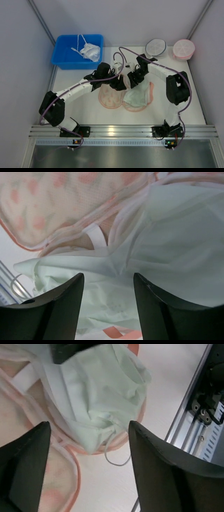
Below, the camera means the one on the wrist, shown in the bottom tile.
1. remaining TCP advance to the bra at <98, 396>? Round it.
10cm.
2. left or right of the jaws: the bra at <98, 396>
Right.
